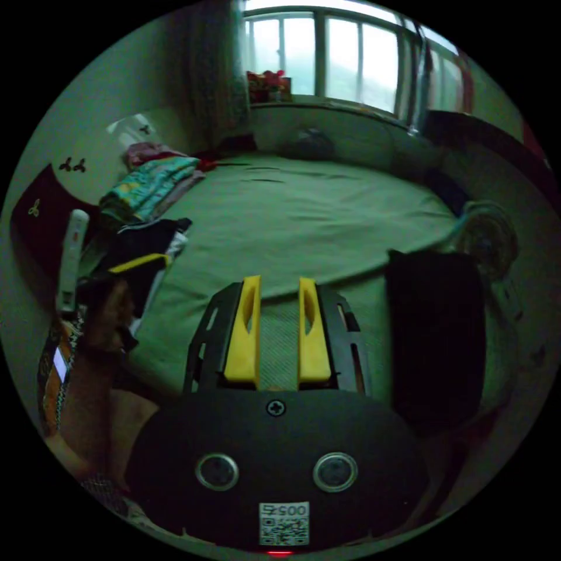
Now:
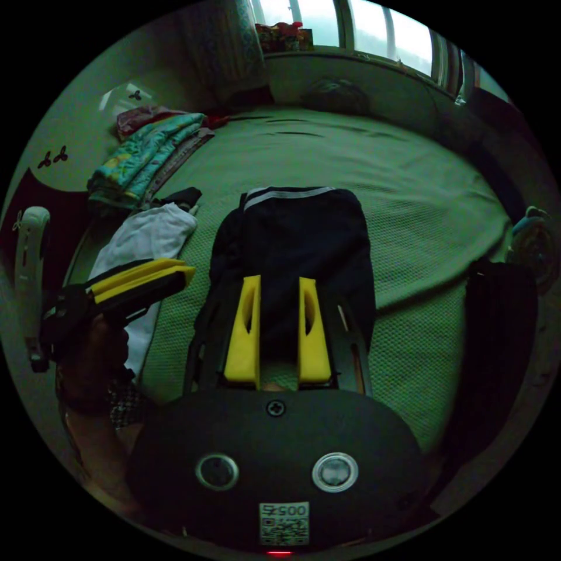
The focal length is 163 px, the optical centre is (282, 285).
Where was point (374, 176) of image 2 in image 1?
[318, 210]
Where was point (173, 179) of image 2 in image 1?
[170, 210]
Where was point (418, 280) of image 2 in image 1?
[340, 275]
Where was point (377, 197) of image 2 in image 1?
[315, 224]
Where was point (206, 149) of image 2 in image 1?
[197, 189]
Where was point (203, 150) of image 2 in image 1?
[196, 189]
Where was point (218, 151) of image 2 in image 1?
[207, 191]
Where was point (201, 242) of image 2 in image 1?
[189, 254]
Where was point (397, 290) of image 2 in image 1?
[320, 282]
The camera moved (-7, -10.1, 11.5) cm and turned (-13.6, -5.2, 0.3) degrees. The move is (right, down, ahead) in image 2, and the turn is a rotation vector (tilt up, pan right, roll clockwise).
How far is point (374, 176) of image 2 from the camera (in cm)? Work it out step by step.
In image 1: (318, 210)
Lens distortion: too large to triangulate
Depth ~ 33.4 cm
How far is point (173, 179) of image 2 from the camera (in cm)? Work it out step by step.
In image 1: (170, 210)
Lens distortion: too large to triangulate
Depth ~ 44.7 cm
